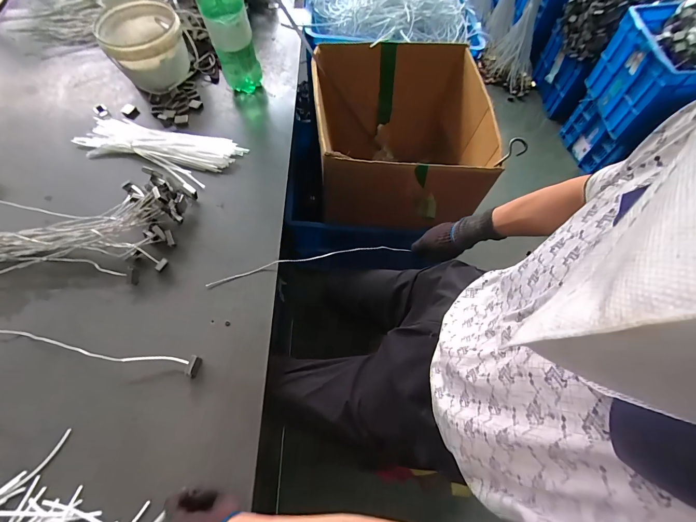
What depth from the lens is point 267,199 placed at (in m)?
0.813

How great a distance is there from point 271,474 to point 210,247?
53.4 cm

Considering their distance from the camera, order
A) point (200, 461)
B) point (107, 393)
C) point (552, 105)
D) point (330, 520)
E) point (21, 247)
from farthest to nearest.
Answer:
point (552, 105)
point (21, 247)
point (107, 393)
point (200, 461)
point (330, 520)

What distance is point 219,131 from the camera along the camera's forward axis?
912mm

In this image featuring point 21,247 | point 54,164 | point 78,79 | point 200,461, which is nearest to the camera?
point 200,461

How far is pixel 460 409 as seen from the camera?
36.4 centimetres

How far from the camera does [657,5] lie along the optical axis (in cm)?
151.0

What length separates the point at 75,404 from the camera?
0.588 meters

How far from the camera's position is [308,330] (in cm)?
118.9

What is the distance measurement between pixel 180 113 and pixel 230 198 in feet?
1.105

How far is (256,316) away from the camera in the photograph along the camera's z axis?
0.650 metres

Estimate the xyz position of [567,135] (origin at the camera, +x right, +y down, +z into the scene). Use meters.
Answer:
(1.311, -0.748, 1.960)

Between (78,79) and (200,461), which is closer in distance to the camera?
(200,461)

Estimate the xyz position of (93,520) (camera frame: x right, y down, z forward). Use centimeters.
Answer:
(-40.1, 40.9, 51.7)

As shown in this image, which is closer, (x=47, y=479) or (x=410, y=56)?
(x=47, y=479)

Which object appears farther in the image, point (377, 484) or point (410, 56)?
point (410, 56)

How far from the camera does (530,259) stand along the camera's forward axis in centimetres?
36.3

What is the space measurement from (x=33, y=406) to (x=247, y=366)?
39.0 cm

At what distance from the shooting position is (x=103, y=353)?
24.18 inches

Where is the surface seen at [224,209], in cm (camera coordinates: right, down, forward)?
(-29.5, -12.2, 78.7)

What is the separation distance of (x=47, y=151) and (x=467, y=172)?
1.165 metres

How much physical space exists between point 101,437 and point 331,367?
0.416 m

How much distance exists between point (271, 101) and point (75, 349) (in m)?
0.781
